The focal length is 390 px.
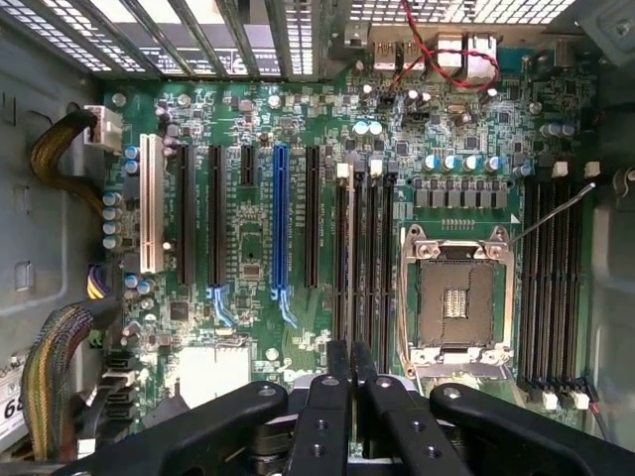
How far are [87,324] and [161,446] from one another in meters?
0.129

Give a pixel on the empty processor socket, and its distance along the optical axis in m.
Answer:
[455,306], 0.256 m

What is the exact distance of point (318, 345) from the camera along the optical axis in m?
0.256

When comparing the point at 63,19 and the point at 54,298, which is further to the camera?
the point at 54,298

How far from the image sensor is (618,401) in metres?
0.241

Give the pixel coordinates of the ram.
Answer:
(350, 257)

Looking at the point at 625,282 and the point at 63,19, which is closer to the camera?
the point at 63,19

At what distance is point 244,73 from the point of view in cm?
24.2

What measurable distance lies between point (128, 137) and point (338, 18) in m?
0.148

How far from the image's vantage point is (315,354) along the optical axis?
25.6cm

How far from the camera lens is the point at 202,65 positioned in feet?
0.749

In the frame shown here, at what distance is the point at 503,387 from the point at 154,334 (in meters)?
0.228

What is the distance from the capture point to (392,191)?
24.9cm

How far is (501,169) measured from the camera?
0.253 meters

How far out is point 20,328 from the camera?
19.1cm

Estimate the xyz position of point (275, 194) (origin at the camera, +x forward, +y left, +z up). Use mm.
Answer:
(242, 25, 30)

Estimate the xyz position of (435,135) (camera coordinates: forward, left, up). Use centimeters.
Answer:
(25.1, -7.6, 6.9)

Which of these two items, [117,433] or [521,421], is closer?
[521,421]

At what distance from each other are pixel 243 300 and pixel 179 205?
0.072m
